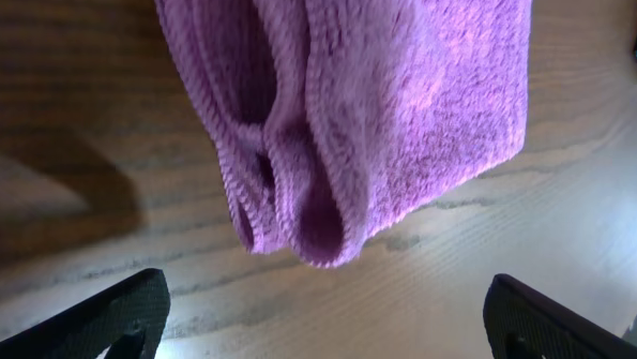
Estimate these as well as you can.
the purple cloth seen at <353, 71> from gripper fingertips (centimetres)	5.9
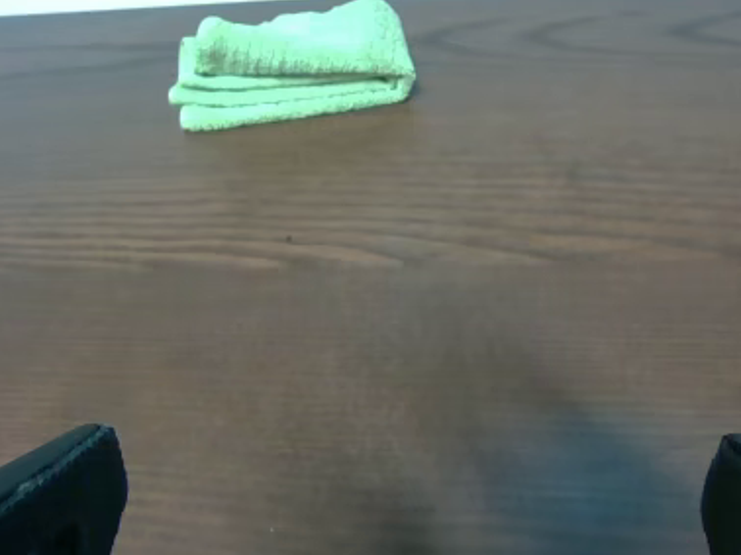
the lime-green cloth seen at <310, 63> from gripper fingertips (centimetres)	36.2
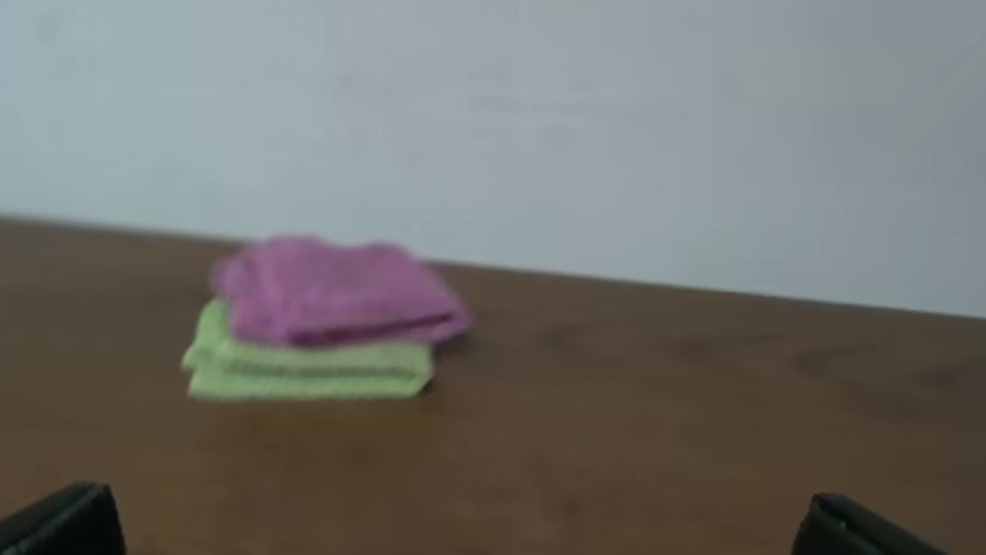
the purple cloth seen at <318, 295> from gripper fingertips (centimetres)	40.7
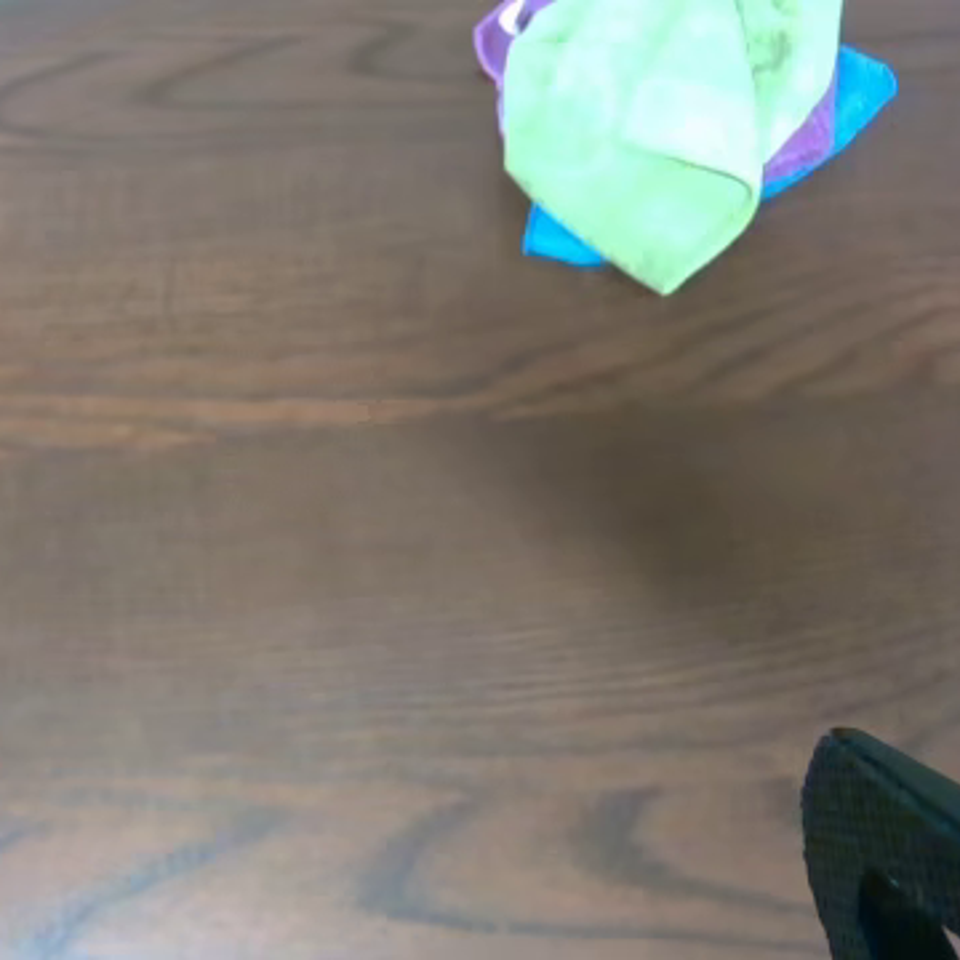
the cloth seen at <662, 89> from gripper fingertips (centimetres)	44.0
